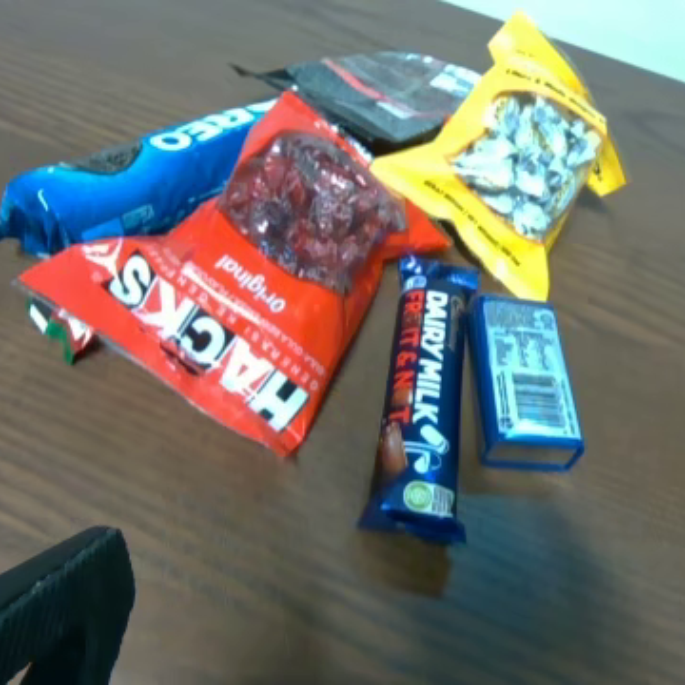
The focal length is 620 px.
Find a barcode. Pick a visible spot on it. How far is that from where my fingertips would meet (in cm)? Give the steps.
Where the fingertips would meet: pixel (403, 562), depth ~ 9.5 cm
Barcode: pixel (539, 391), depth ~ 25.4 cm
Ahead = object depth - fingertip depth = 25.4 - 9.5 = 15.9 cm
Right of the fingertips ~ 5.4 cm
Down from the fingertips ~ -1.4 cm
Distance = sqrt(ahead**2 + right**2 + down**2) = sqrt(15.9**2 + 5.4**2 + (-1.4)**2) = 16.9 cm
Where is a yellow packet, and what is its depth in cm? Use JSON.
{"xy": [495, 177], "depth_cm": 31.0}
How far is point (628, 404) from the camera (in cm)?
29.1
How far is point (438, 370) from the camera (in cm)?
25.6
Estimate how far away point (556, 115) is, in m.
0.319
